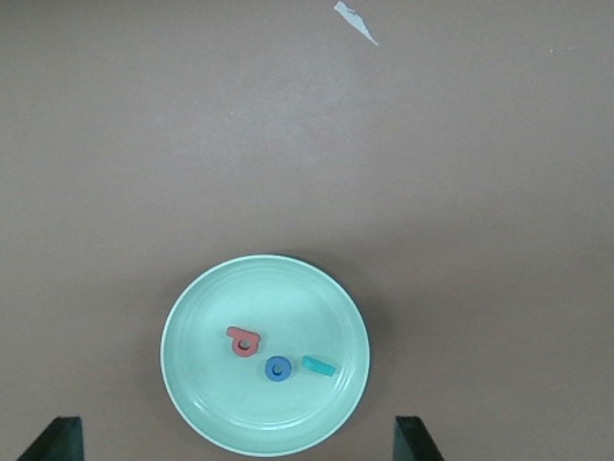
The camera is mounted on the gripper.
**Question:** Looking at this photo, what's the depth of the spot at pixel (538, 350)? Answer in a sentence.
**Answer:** It's about 531 millimeters away.

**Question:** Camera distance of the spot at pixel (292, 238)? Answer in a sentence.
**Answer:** It's 512 millimeters away.

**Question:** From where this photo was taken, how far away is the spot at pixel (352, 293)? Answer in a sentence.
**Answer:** Its depth is about 519 millimeters.

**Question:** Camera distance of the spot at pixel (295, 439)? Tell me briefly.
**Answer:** About 512 millimeters.

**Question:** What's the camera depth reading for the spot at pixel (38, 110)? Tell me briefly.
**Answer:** 490 millimeters or so.

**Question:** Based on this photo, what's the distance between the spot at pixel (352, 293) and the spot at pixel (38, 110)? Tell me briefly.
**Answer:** approx 352 millimeters

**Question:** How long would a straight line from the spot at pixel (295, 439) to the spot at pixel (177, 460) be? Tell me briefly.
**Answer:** 127 millimeters

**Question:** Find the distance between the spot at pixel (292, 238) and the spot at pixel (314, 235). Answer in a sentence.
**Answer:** The distance is about 21 millimeters.

